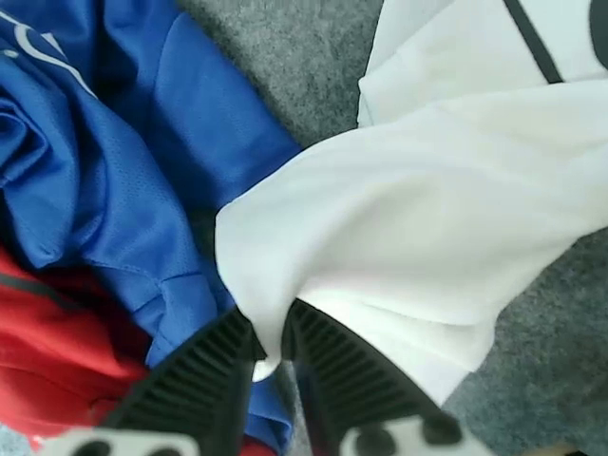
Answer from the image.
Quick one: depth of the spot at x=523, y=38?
0.157 meters or so.
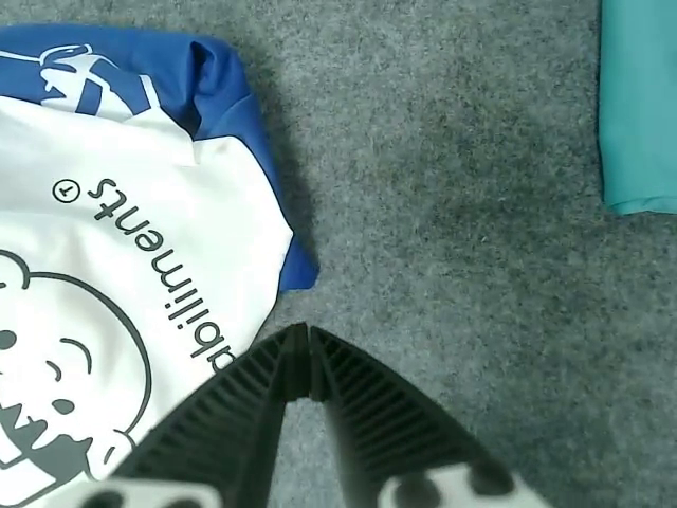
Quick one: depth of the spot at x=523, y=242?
0.256 meters or so.
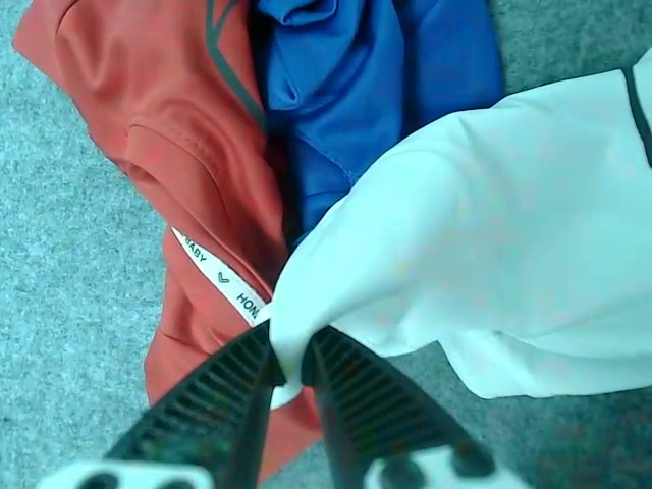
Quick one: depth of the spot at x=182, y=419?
0.089 meters or so.
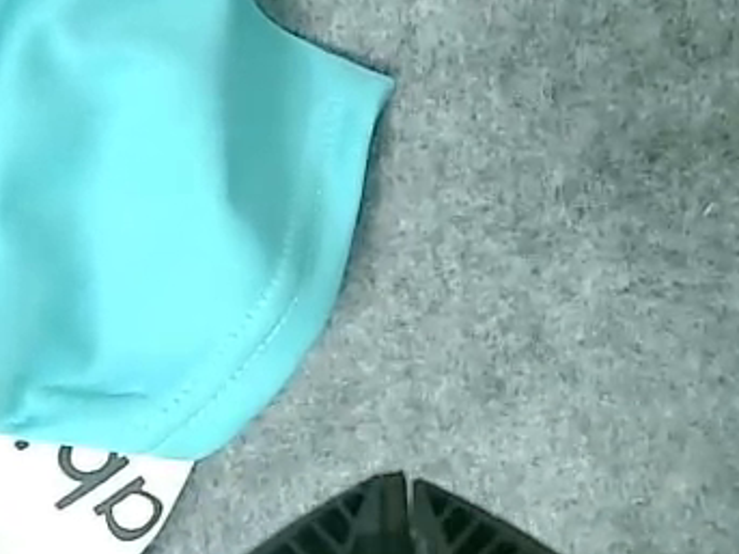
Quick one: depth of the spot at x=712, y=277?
0.227 meters or so.
